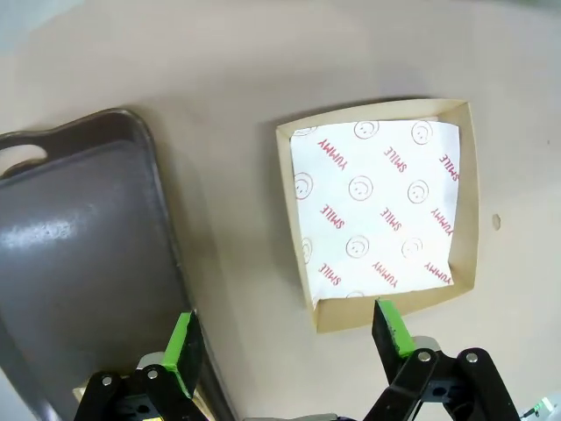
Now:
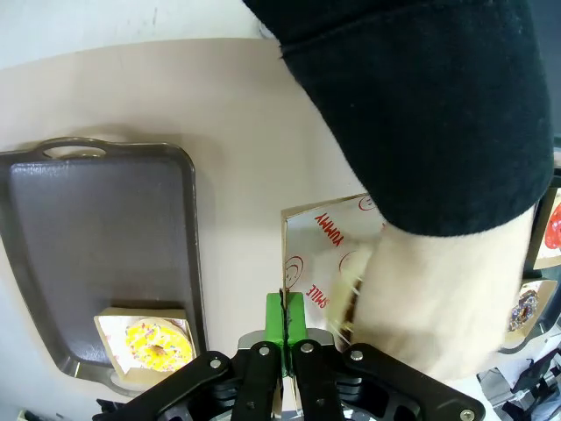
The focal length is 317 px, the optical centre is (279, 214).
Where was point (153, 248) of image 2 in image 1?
[131, 285]
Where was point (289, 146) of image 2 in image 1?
[301, 79]
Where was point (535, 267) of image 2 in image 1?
out of view
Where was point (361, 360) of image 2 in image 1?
on the gripper
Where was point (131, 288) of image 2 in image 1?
[119, 349]
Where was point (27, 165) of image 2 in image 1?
out of view
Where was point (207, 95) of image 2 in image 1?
[163, 37]
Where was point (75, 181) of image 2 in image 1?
[22, 205]
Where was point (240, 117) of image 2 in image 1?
[216, 53]
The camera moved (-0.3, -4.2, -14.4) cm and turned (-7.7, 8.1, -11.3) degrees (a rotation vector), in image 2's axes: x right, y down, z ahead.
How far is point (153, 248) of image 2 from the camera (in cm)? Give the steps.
Match in image 1: (131, 285)
Lens distortion: too large to triangulate
Estimated depth ≈ 35.5 cm
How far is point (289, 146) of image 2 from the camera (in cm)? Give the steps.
Match in image 1: (301, 79)
Lens distortion: too large to triangulate
Estimated depth ≈ 33.0 cm
